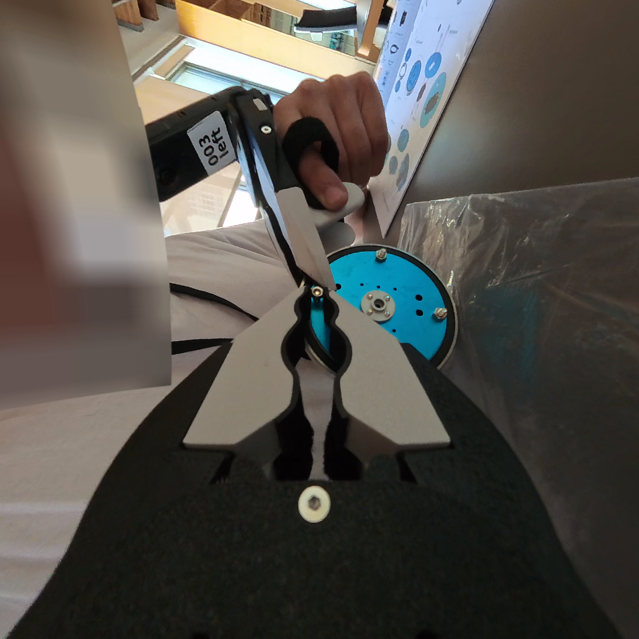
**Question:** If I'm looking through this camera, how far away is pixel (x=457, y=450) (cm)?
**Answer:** 6.2 cm

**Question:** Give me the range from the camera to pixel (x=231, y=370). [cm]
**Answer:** 8.4 cm

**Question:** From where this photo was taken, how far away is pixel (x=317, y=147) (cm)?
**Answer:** 16.5 cm

